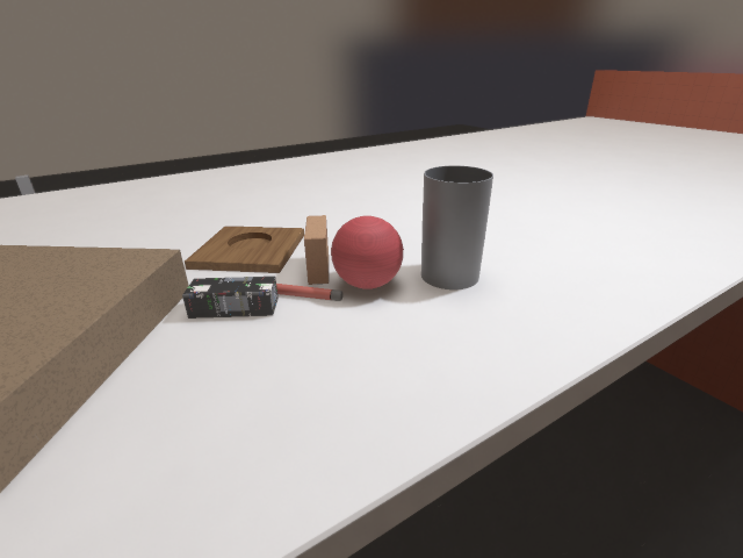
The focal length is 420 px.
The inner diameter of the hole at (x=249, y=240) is 0.049m.
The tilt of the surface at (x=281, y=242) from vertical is 90 deg.
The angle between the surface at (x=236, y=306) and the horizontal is 90 deg.
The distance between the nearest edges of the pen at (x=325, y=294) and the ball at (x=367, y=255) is 0.010m.
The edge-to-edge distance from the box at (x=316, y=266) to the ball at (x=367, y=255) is 0.004m.
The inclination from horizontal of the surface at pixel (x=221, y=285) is 0 deg.
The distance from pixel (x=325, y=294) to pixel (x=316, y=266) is 0.035m.
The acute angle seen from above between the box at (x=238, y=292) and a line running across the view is 2 deg.
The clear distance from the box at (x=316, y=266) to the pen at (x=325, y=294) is 0.016m.
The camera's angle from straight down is 62 deg.
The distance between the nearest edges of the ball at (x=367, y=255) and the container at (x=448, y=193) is 0.020m.
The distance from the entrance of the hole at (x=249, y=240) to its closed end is 0.008m.
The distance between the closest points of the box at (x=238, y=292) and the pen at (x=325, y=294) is 0.004m.
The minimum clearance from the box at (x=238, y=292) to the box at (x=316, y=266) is 0.035m.
